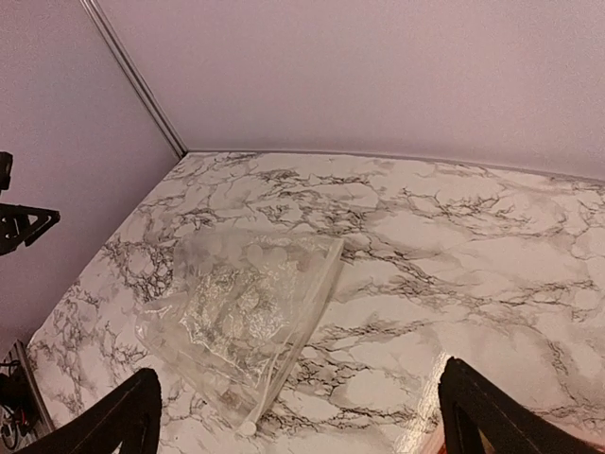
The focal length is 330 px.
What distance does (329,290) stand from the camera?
0.40m

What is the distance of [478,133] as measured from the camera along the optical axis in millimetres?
433

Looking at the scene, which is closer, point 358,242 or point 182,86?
point 358,242

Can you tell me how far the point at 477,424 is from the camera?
0.07 meters

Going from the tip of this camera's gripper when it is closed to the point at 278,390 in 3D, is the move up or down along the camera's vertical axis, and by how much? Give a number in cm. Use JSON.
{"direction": "down", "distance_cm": 13.3}

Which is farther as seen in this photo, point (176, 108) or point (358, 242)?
point (176, 108)

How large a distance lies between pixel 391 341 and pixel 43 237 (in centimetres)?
80.4

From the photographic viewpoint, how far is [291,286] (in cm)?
43.2

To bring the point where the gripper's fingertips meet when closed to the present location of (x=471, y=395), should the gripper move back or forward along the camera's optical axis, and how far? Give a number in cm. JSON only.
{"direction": "back", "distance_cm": 1.7}

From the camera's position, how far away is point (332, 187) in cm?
54.2

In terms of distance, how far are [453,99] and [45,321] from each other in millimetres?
949

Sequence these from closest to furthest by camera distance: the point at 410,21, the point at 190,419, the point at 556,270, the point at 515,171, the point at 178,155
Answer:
1. the point at 556,270
2. the point at 190,419
3. the point at 410,21
4. the point at 515,171
5. the point at 178,155

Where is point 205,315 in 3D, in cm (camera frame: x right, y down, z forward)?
(-12.9, 13.1, 44.9)

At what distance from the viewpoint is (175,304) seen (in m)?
0.49

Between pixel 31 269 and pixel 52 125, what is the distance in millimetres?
360

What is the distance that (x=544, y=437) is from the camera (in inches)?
1.87

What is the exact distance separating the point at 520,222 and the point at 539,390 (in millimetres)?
217

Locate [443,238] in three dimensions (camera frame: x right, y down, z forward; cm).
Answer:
(19.2, 1.8, 39.1)

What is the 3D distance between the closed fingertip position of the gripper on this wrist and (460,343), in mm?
273

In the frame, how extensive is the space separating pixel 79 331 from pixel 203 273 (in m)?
0.31

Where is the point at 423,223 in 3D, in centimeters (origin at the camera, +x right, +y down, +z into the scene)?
(17.5, -0.1, 41.9)

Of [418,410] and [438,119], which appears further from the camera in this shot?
[438,119]

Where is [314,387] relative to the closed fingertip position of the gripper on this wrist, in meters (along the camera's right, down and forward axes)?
(0.020, 0.123, 0.229)

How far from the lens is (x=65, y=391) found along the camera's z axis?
431 mm

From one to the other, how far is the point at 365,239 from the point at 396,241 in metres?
0.04

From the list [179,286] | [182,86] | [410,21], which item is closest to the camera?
[410,21]

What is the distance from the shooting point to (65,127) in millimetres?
658
